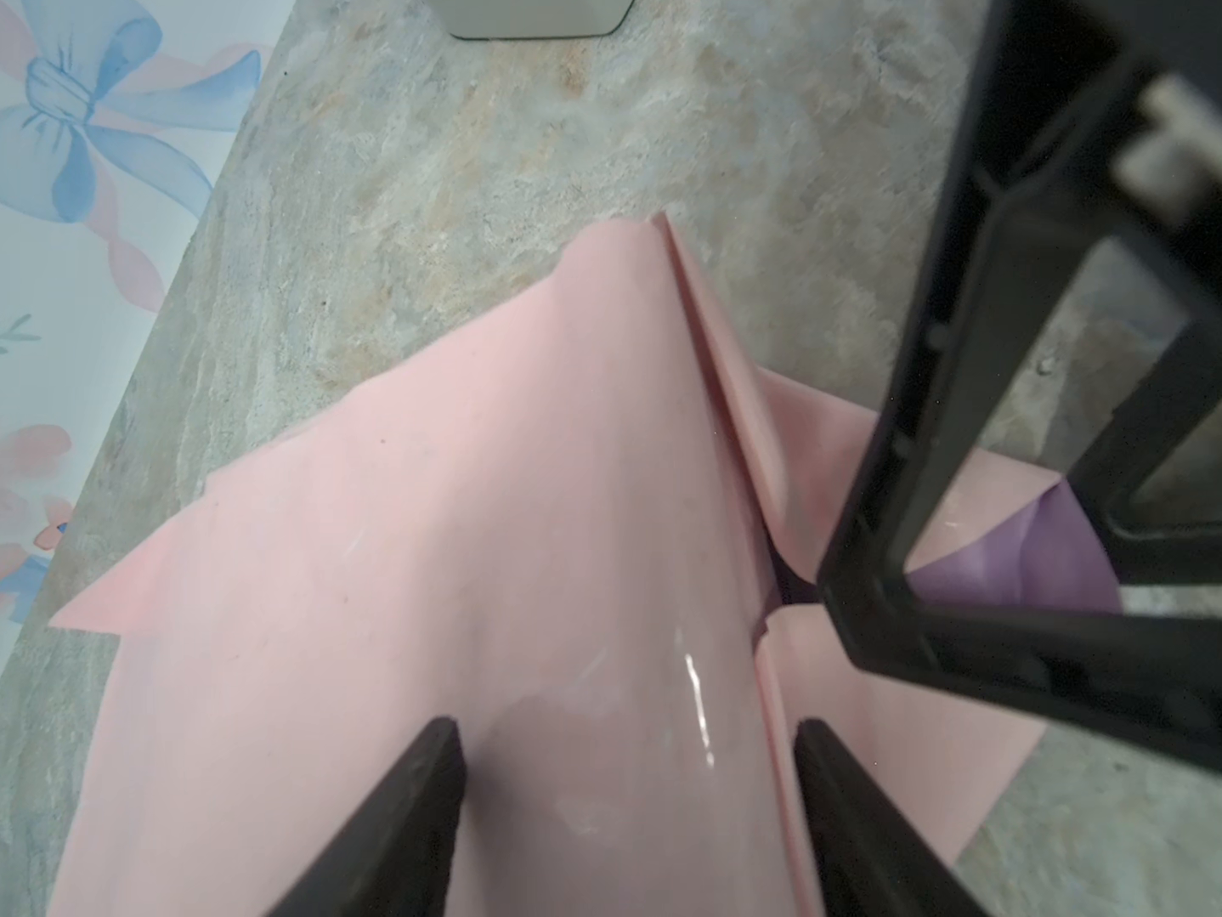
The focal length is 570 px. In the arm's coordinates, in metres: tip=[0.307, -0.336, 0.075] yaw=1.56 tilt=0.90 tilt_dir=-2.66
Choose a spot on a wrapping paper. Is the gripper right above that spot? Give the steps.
Wrapping paper: at (489, 553)
Where the gripper would land: (635, 738)
Gap right in the image ≈ -0.028 m
Gap up in the image ≈ 0.029 m
Image right, in the arm's axes = (cos(yaw), sin(yaw)) = (cos(1.56), sin(1.56)) = (0.011, 1.000)
Image up, in the arm's axes = (-sin(yaw), cos(yaw)) = (-1.000, 0.011)
Move = gap right × image right + gap up × image up = -0.028 × (0.011, 1.000) + 0.029 × (-1.000, 0.011) = (-0.029, -0.028) m
New position = tip + move = (0.307, -0.336) + (-0.029, -0.028) = (0.278, -0.364) m
Distance to move = √((-0.029)² + (-0.028)²) = 0.040 m
Lined up (within 0.02 m)? 0.040 ≥ 0.02, so no
